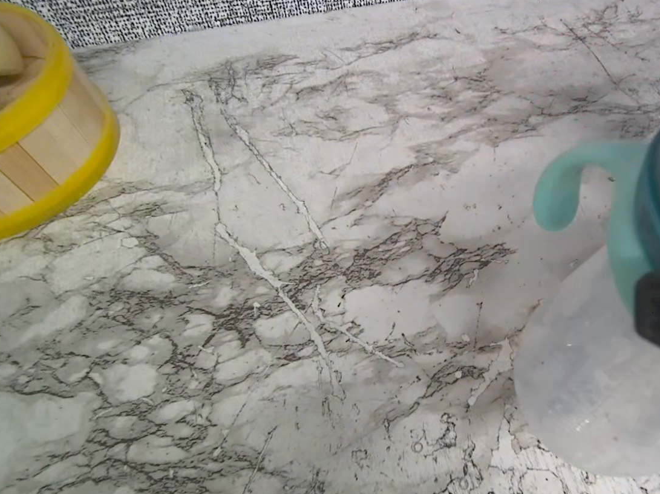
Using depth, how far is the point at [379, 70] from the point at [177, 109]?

Roughly 17 cm

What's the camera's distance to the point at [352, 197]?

Roughly 30 cm

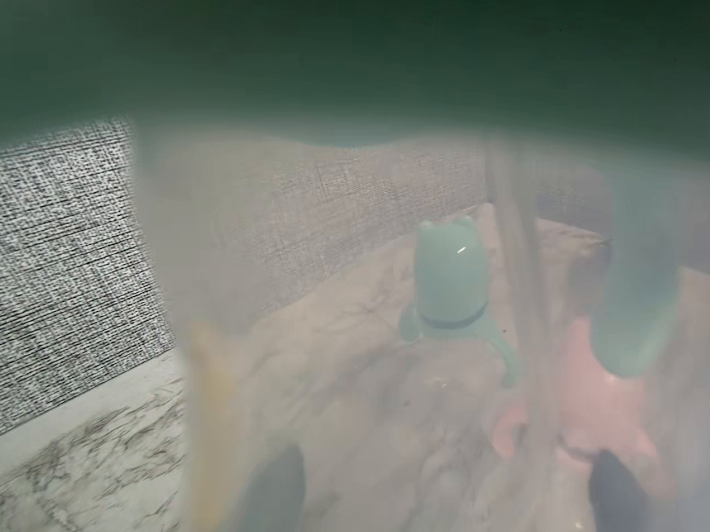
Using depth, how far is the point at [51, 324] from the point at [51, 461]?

Roughly 16 cm

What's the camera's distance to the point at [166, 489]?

Roughly 36 cm

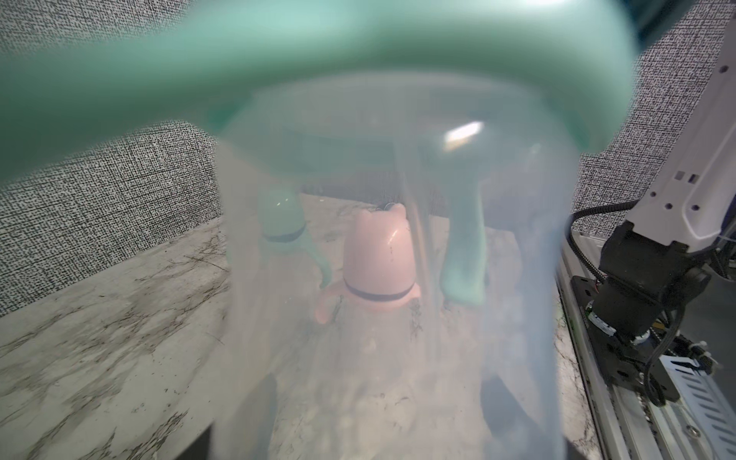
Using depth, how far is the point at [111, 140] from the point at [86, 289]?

Roughly 23 cm

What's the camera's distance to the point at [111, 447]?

Roughly 22 cm

